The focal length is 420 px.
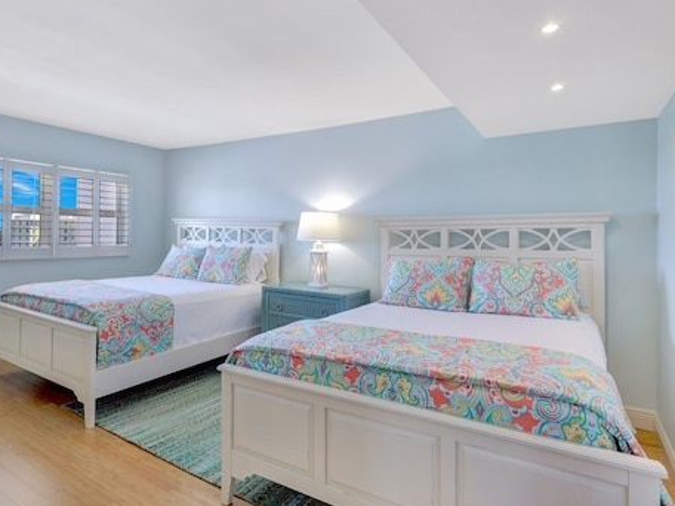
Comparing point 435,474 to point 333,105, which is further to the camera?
point 333,105

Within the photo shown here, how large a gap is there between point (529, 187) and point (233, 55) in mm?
2423

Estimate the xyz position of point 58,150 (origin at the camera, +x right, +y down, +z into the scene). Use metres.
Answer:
(-3.01, -1.11, 4.22)

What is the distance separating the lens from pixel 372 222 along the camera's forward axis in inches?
161

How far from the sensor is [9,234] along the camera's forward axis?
12.6ft

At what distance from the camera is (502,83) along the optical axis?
7.71 ft

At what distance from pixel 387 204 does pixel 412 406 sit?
2.55 metres

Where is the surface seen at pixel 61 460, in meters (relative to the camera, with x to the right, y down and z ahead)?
(-1.55, 1.17, 2.25)

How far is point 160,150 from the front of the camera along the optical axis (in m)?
5.39

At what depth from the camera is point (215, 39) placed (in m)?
2.27

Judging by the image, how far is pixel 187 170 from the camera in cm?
527

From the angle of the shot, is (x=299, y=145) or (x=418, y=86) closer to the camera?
(x=418, y=86)

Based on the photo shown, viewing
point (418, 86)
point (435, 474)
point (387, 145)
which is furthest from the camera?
point (387, 145)

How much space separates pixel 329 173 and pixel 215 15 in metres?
2.38

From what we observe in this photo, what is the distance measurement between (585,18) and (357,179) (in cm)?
257

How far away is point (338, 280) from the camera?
4272 mm

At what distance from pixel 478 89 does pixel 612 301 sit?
188cm

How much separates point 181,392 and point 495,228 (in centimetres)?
280

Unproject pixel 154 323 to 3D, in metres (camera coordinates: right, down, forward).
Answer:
(-1.41, 0.54, 3.13)

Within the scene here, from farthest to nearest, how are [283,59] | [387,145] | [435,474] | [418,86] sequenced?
[387,145] → [418,86] → [283,59] → [435,474]

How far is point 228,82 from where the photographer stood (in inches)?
116

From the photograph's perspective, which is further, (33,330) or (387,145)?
(387,145)

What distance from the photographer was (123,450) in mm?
2423
